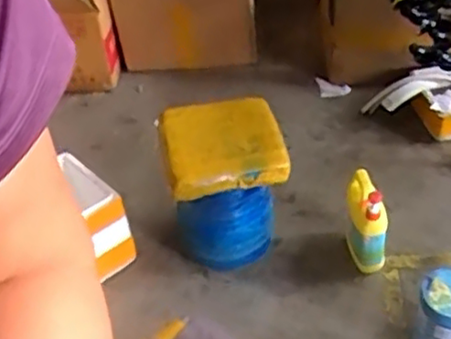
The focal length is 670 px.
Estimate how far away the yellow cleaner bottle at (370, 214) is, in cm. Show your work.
Edges: (365, 168), (365, 273)
Actual size: about 23.8 cm
Apparent size = 273 - 168 = 105 px
Depth = focal length * actual size / apparent size = 670 * 23.8 / 105 = 151.9 cm
